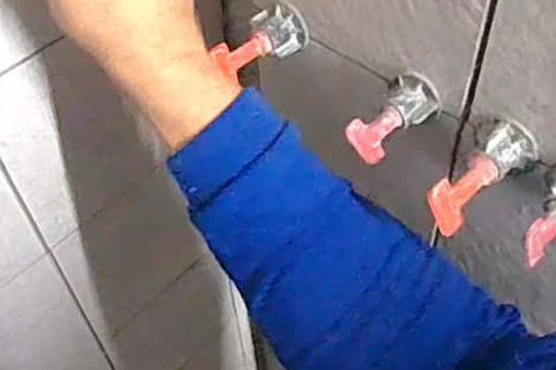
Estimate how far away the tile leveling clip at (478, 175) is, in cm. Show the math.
Edges: (432, 219), (531, 132)
Real size ≈ 6.1 cm
Apparent size = √((531 − 432)² + (219 − 132)²) = 132 px
Focal length ≈ 670 px
Distance = focal length × real size ÷ apparent size = 670 × 6.1 ÷ 132 = 31.0 cm
